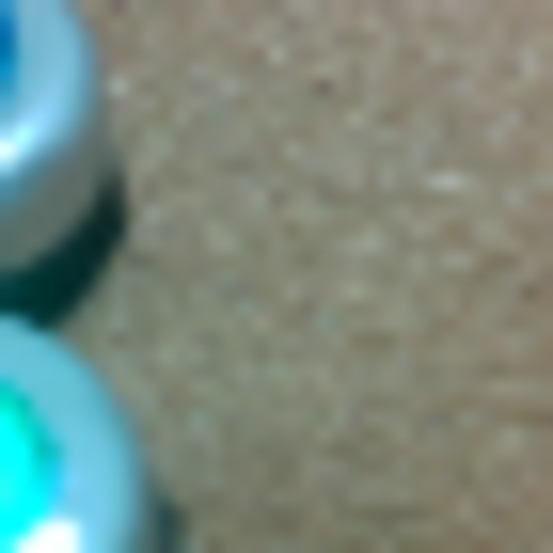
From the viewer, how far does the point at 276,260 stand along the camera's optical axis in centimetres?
29.1

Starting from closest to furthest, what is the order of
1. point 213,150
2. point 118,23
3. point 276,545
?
point 276,545 < point 213,150 < point 118,23

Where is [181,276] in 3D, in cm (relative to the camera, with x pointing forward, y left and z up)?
(28.9, 1.7, 0.0)

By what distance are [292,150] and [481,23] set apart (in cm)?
4.9

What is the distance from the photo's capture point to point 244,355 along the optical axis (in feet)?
0.913

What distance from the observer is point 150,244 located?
29.5cm

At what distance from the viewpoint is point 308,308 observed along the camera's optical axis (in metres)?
0.284

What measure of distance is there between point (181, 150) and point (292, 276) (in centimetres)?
3.7

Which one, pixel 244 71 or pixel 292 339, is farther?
pixel 244 71

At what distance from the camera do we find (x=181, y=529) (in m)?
0.257

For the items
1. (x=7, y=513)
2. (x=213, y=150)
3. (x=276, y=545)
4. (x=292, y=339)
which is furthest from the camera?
(x=213, y=150)

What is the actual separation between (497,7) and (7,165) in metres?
0.117

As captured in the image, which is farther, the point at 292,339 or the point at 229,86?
the point at 229,86

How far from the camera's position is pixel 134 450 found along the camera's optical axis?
0.230 metres

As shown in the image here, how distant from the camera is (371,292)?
28.6 cm

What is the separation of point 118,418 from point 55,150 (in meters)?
0.052

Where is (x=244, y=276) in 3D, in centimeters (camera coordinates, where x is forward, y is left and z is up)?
(28.9, 0.6, 0.0)

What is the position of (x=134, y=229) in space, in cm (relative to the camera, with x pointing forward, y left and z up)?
(29.7, 2.5, 0.8)

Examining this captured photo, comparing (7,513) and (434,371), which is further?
(434,371)

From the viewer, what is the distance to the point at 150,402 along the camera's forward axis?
0.895 ft

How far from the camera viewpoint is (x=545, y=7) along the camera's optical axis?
0.329 metres

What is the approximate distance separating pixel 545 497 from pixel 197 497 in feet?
0.178

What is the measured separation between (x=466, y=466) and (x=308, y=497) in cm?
2.6
